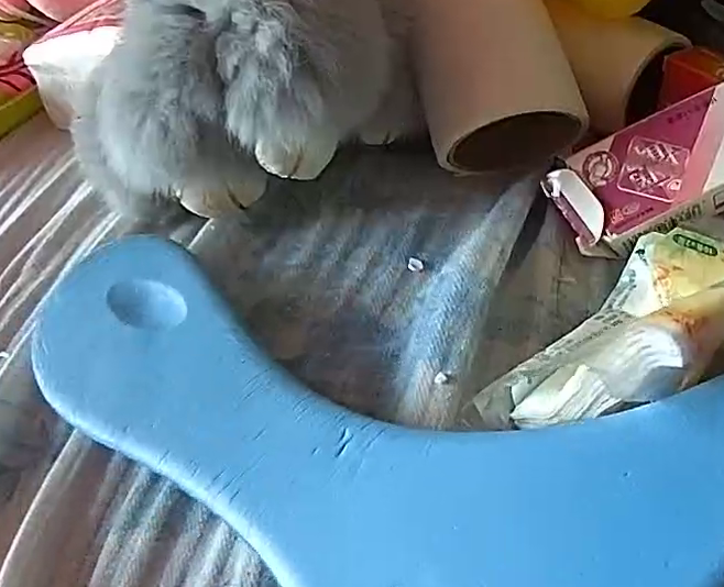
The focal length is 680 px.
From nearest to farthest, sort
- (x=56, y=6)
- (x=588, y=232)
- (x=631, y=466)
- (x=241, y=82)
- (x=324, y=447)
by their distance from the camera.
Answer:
(x=631, y=466)
(x=324, y=447)
(x=241, y=82)
(x=588, y=232)
(x=56, y=6)

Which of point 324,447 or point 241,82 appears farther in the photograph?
point 241,82

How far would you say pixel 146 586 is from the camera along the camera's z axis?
0.121m

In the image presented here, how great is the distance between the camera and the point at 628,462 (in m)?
0.096

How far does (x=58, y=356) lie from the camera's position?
5.85 inches

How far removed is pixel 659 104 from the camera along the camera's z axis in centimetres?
19.1

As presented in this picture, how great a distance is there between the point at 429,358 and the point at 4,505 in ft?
0.349

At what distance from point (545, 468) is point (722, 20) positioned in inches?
7.19

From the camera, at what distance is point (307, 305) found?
16.9 centimetres

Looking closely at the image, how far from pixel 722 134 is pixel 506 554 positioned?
12.2 cm

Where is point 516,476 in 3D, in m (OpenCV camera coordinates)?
(0.024, 0.028, 0.101)

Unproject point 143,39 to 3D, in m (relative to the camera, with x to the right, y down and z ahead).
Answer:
(-0.054, -0.065, 0.153)

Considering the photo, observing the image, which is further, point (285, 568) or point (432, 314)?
point (432, 314)

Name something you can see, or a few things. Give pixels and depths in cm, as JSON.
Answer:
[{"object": "blue three-armed toy", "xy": [517, 517], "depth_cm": 9.6}]

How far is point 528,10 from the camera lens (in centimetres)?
17.7

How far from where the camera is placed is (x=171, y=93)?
0.496 ft

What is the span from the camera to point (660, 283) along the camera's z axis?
0.489 ft

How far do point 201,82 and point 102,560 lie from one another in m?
0.106
